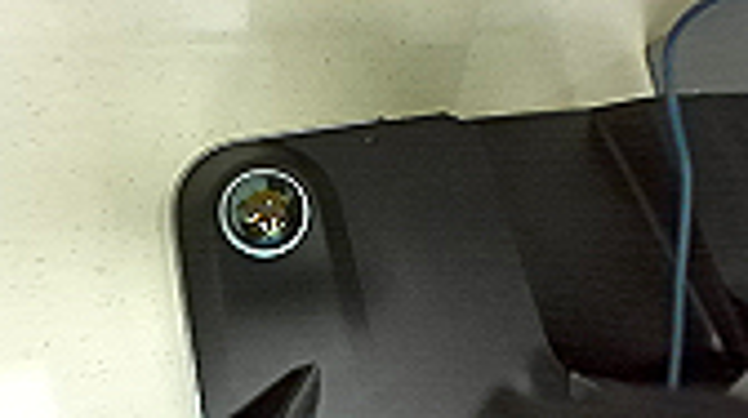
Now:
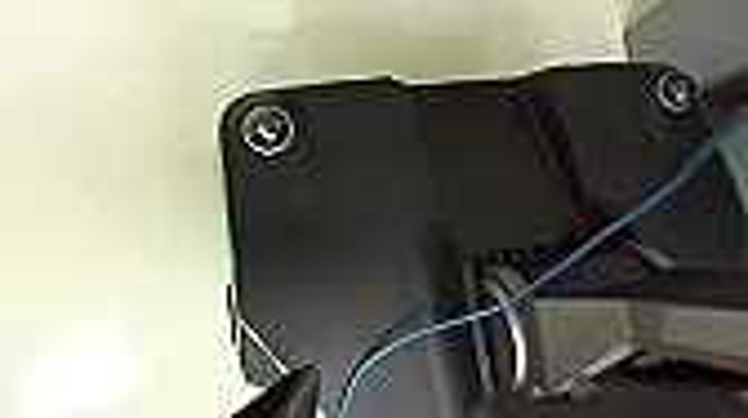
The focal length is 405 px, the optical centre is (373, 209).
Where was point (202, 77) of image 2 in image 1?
[137, 95]
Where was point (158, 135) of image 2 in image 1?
[69, 180]
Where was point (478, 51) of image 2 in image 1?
[495, 65]
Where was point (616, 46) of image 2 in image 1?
[638, 63]
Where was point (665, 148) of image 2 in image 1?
out of view
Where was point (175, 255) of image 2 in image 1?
[100, 360]
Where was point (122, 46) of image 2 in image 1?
[9, 47]
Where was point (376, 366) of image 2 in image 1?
out of view
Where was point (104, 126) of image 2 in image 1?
out of view
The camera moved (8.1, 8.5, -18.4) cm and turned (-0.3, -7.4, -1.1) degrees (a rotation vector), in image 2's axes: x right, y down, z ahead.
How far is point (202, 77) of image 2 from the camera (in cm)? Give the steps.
Same point in image 1: (137, 95)
Lens distortion: small
Without the rotation = (137, 95) rotated by (0.3, 7.4, 1.1) degrees = (204, 96)
Disparity in y = 96 - 77 = 19 px
Pixels from centre = 96 - 209 = -113 px
Depth = (focal length * move down - pixels from centre * move ahead) / disparity = (405 * 8.5 - (-113) * (-18.4)) / 19 = (3442.5 - 2079.2) / 19 = 1363.3 / 19 = 71.8 cm
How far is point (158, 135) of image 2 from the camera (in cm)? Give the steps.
Same point in image 1: (69, 180)
Lens distortion: small
Without the rotation = (69, 180) rotated by (0.3, 7.4, 1.1) degrees = (144, 175)
Disparity in y = 175 - 135 = 40 px
Pixels from centre = 175 - 209 = -34 px
Depth = (focal length * move down - pixels from centre * move ahead) / disparity = (405 * 8.5 - (-34) * (-18.4)) / 40 = (3442.5 - 625.6) / 40 = 2816.9 / 40 = 70.4 cm
